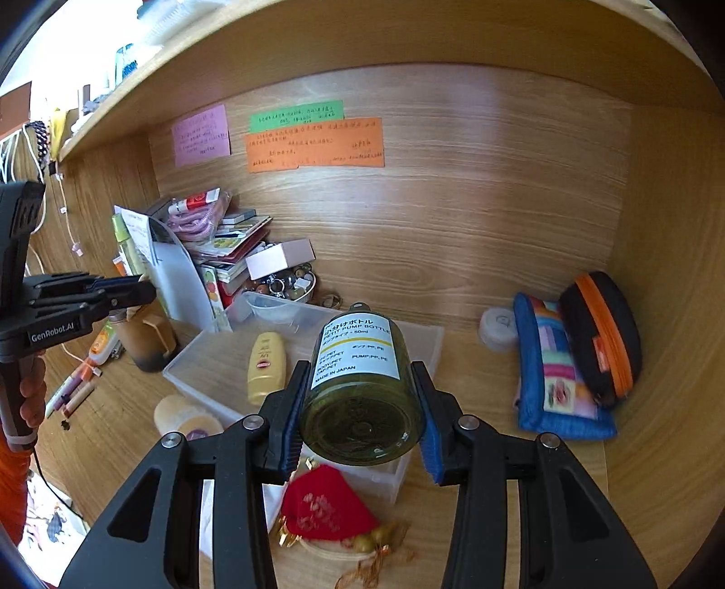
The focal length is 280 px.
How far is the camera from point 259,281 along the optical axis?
0.40 metres

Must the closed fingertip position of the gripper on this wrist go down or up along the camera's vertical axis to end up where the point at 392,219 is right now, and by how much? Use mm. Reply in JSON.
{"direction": "up", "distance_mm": 142}

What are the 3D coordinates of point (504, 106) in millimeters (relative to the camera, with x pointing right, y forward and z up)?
(160, 220, 213)

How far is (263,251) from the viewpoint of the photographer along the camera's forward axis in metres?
0.36

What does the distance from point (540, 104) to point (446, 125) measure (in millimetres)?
118

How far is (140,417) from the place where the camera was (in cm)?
26.2

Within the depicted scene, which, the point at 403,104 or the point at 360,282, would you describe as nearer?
the point at 403,104

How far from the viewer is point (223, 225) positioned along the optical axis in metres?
0.37

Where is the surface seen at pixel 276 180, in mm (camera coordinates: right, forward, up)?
(-119, 367, 175)

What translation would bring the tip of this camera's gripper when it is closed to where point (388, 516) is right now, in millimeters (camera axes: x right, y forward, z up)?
(24, 59, -149)

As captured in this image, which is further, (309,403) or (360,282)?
(360,282)

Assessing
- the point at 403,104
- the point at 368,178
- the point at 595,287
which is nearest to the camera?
the point at 595,287

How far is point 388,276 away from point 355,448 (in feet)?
1.07

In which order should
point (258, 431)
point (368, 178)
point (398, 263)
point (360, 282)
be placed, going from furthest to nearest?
point (360, 282)
point (398, 263)
point (368, 178)
point (258, 431)

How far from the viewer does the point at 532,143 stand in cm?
23.3

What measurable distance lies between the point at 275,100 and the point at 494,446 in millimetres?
409

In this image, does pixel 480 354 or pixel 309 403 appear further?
pixel 480 354

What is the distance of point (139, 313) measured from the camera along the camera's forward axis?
0.28 meters

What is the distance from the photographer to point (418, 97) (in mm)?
247

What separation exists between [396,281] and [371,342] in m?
0.31

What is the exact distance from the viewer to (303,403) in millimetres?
85

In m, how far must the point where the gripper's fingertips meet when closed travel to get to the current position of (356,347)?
0.04

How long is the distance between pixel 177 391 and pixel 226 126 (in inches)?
15.31

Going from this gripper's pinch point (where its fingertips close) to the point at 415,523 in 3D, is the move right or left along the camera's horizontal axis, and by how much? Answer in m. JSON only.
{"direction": "right", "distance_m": 0.047}

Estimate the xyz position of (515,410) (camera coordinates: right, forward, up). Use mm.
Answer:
(176, 260, -123)

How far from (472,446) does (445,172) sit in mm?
306

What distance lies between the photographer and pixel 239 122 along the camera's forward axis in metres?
0.32
